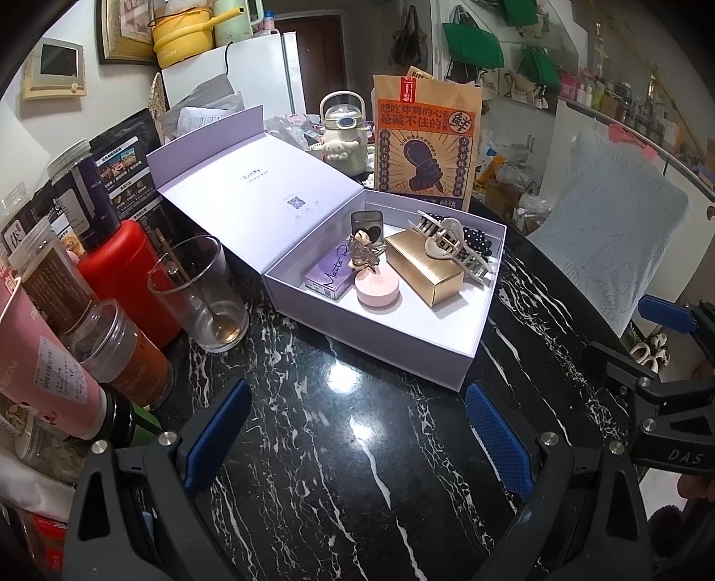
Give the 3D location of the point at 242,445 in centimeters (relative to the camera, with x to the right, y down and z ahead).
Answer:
(-10.5, 13.2, 21.4)

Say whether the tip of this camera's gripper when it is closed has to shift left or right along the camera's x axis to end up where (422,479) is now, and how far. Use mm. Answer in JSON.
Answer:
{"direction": "right", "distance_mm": 54}

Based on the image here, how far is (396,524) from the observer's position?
0.163 m

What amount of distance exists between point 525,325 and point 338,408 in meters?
0.232

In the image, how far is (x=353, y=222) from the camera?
0.361 metres

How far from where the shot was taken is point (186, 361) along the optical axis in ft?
0.911

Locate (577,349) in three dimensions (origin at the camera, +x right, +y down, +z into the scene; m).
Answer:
(0.266, 0.056, 0.248)

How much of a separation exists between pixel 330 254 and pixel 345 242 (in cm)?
3.4

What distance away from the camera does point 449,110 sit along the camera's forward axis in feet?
0.941

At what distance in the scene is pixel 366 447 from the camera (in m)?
0.211

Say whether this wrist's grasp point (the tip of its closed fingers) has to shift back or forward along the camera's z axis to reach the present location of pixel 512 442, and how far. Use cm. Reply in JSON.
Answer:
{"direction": "back", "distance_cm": 6.4}

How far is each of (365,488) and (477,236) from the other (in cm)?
31.3

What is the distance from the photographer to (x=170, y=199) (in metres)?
0.282

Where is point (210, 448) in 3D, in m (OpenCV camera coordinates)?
(-0.046, 0.045, 0.068)

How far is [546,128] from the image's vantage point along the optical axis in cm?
138.8

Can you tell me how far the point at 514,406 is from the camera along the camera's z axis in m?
0.219

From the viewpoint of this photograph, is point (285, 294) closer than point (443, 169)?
Yes

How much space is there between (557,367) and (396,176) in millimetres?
337

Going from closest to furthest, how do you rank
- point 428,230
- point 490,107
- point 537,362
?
1. point 537,362
2. point 428,230
3. point 490,107

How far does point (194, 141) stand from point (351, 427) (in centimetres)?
41.8

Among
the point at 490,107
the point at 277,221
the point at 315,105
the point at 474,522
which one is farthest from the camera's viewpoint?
the point at 315,105

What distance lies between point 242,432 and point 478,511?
0.731 feet

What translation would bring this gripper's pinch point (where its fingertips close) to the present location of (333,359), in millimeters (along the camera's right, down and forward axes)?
(-23, 23, 143)

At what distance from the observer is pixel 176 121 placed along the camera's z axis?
0.419 m

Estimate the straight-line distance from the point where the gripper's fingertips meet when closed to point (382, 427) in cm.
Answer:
12.1

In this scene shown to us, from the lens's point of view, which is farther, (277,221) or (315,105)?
(315,105)

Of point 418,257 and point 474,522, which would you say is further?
point 418,257
